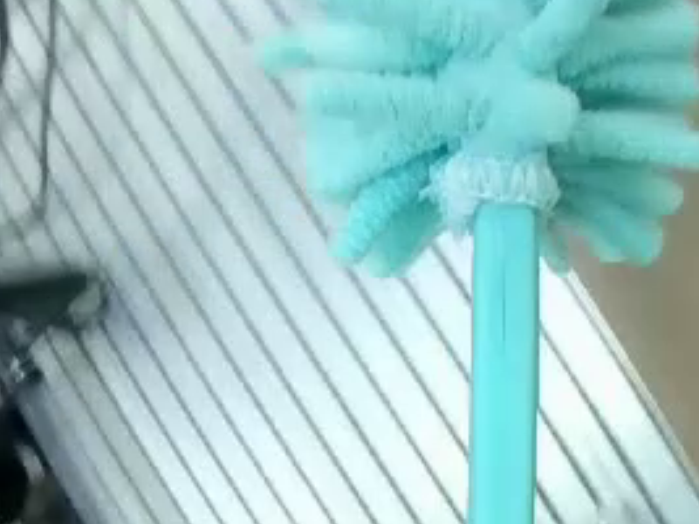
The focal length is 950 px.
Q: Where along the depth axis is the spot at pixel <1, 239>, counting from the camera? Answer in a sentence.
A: I'd say 33.5 in.
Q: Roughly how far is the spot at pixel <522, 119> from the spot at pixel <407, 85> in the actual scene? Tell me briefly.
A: Roughly 0.7 in.
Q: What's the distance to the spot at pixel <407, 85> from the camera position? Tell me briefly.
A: Maybe 5.6 in.
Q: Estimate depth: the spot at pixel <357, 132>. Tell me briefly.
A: Close to 5.8 in.
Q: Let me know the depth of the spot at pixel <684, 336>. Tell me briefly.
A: 15.5 in from the camera.
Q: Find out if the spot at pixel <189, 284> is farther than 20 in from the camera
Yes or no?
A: yes
